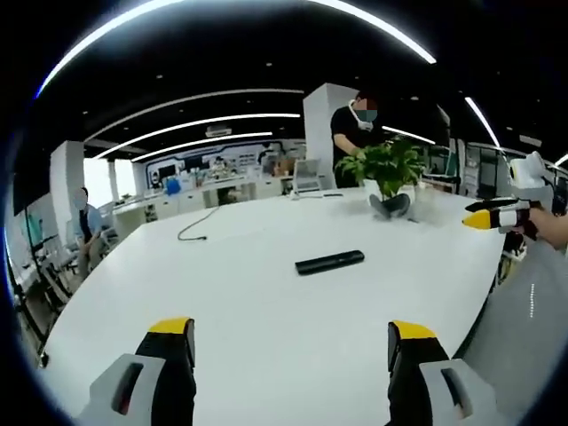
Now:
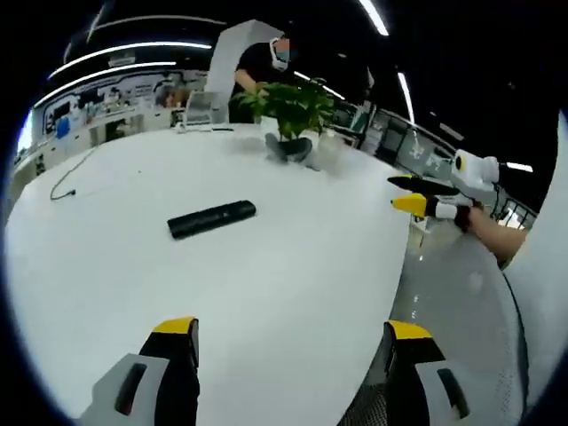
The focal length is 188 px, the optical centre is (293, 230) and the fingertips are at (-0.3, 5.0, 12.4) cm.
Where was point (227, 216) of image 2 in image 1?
[341, 260]
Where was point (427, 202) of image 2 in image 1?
[490, 214]
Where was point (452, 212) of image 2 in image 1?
[512, 217]
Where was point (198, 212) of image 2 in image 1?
[319, 258]
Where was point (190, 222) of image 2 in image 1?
[313, 264]
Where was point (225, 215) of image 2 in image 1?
[341, 260]
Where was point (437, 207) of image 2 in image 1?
[500, 216]
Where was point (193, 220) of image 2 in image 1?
[316, 263]
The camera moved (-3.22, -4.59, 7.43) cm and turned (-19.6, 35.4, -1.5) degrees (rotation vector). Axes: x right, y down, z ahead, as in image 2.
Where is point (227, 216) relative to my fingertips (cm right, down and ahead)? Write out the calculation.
Same point in image 1: (341, 260)
Lens distortion: too large to triangulate
Depth by eye ≈ 28.5 cm
Right of the camera ≈ -10.6 cm
Down from the camera ≈ -2.3 cm
Offset = (right, down, depth) - fingertips = (-10.6, -2.3, 28.5) - (-0.3, 5.0, 12.4) = (-10.3, -7.3, 16.1) cm
Is that point where the fingertips would close? no
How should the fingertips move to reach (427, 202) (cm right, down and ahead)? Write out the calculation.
Same point in image 1: (490, 214)
Lens distortion: too large to triangulate
Depth by eye ≈ 20.8 cm
Right of the camera ≈ 18.3 cm
Down from the camera ≈ -3.8 cm
Offset = (right, down, depth) - fingertips = (18.3, -3.8, 20.8) - (-0.3, 5.0, 12.4) = (18.6, -8.8, 8.4) cm
Is that point where the fingertips would close? no
